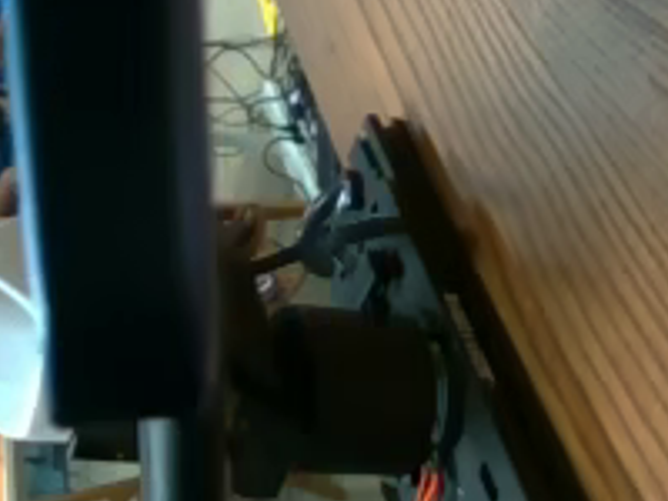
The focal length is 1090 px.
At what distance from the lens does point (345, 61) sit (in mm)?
607

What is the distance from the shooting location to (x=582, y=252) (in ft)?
1.30

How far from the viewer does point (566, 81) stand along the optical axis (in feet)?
1.36

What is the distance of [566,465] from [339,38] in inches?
12.07

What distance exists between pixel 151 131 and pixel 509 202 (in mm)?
407

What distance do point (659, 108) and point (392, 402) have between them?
13.6 cm

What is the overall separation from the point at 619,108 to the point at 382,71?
0.634 ft

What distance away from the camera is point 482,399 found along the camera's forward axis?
0.40 m

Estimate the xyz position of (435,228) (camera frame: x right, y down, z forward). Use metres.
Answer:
(0.043, -0.010, 0.476)

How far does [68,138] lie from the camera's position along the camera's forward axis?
0.143 ft

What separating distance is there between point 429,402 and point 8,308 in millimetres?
161

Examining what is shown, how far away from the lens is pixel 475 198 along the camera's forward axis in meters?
0.47

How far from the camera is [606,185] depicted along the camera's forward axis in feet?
1.27

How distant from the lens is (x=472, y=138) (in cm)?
47.3

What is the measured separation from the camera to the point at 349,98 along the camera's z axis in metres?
0.60

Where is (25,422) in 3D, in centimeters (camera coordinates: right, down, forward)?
(-9.8, 5.4, 33.6)

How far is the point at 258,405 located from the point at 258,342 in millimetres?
22

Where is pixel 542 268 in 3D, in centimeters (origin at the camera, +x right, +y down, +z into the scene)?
(7.7, 0.7, 41.7)
